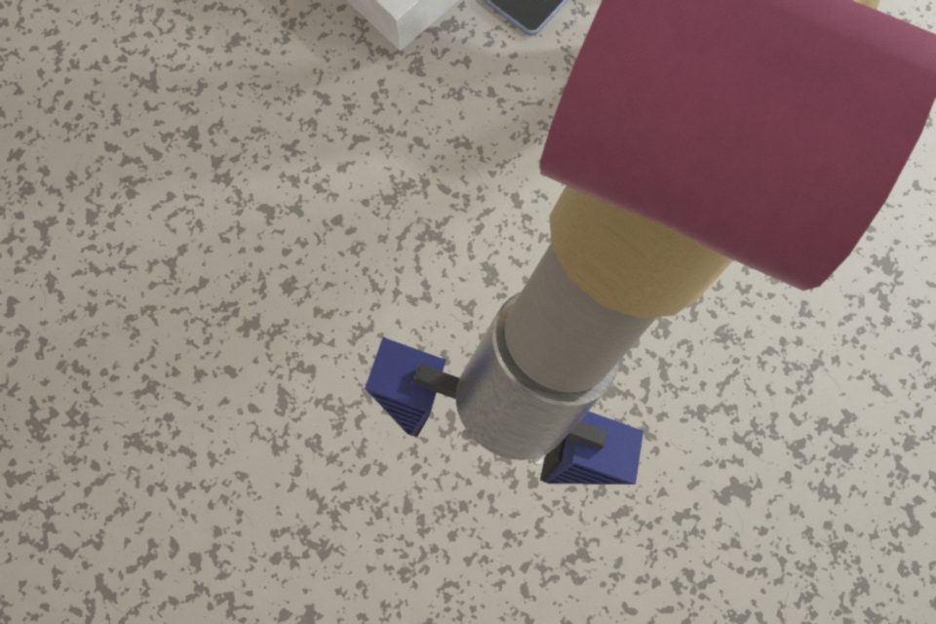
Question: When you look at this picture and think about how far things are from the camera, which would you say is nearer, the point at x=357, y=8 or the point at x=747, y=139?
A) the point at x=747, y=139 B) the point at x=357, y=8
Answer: A)

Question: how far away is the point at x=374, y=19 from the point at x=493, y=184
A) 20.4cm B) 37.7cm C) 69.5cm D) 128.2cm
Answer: A)

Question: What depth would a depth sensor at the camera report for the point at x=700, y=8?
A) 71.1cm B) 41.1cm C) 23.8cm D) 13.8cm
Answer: C)

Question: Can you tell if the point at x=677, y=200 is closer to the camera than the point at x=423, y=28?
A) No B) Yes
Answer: B)

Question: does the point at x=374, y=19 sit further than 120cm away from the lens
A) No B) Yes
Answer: A)

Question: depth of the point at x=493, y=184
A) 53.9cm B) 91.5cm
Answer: B)

